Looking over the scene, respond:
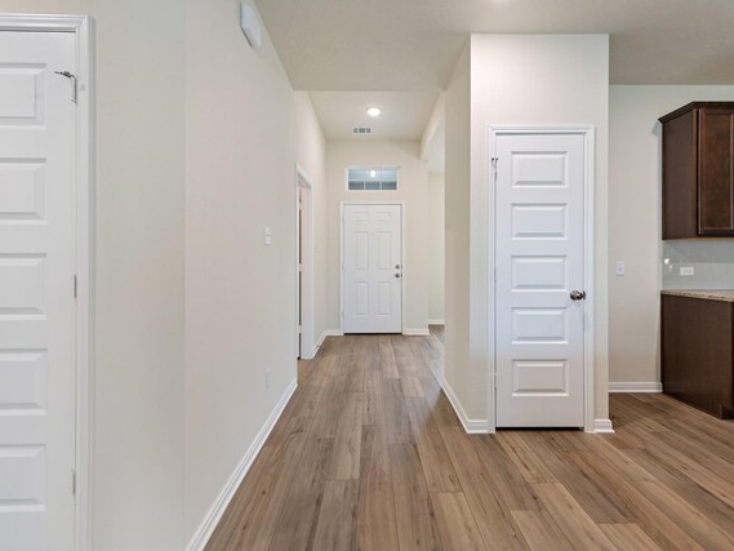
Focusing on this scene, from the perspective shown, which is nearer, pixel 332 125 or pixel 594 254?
pixel 594 254

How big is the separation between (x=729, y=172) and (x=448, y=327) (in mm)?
2542

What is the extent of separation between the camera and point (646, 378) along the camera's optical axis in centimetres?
325

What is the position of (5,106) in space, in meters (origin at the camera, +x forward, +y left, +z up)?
(1.42, 1.35, 0.63)

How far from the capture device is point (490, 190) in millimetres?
2497

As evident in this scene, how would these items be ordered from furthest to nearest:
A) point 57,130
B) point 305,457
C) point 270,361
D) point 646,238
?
point 646,238
point 270,361
point 305,457
point 57,130

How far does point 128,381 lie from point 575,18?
3.16 m

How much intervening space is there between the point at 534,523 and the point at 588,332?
1.37 metres

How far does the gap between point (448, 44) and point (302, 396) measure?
2987mm

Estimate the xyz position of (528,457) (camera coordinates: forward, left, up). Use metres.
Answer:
(2.17, -0.97, -1.09)

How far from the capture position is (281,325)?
9.72ft

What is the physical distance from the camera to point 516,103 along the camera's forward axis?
2498 mm

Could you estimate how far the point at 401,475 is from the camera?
6.53ft

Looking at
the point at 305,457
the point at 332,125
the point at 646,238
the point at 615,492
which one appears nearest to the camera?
the point at 615,492

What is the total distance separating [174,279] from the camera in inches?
56.0

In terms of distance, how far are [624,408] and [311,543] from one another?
2.67m

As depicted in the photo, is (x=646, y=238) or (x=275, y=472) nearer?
(x=275, y=472)

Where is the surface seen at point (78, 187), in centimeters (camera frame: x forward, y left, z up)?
(141, 108, 33)

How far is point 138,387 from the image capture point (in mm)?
1409

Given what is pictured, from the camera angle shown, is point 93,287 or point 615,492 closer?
point 93,287

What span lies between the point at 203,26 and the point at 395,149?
4487 millimetres

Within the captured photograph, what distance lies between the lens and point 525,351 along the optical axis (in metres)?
2.51

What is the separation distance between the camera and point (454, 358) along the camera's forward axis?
119 inches
